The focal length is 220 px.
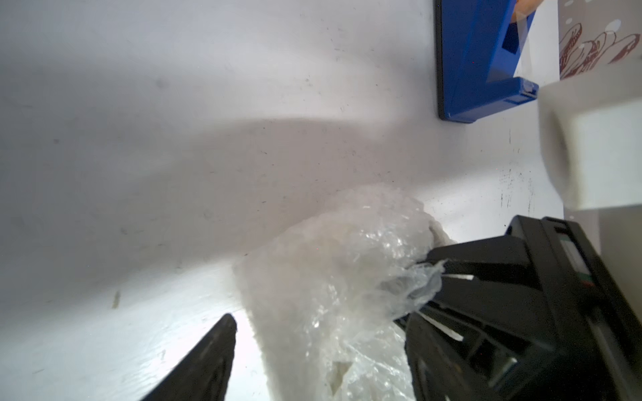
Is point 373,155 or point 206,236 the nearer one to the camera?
point 206,236

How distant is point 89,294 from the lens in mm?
106

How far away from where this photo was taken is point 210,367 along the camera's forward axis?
0.239 ft

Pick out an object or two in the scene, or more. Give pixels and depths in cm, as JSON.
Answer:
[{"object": "blue tape dispenser", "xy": [478, 65], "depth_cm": 20.5}]

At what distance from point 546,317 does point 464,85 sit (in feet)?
0.67

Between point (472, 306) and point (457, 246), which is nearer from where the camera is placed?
point (472, 306)

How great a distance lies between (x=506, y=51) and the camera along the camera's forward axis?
8.03 inches

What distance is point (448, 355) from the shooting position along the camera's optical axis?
0.07m

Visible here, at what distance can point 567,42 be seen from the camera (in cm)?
45.1

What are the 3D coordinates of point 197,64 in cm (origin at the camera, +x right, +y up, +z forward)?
(-6.8, 6.9, 12.5)

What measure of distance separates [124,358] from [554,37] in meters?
0.70

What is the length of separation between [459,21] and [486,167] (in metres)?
0.17

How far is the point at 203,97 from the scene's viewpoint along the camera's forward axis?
12.7cm

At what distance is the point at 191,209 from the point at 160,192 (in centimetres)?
1.7

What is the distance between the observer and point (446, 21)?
223 millimetres

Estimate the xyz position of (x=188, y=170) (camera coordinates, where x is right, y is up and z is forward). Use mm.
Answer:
(-73, 13, 125)

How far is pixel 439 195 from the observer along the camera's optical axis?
0.794ft

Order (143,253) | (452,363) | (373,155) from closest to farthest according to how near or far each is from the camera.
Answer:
(452,363), (143,253), (373,155)
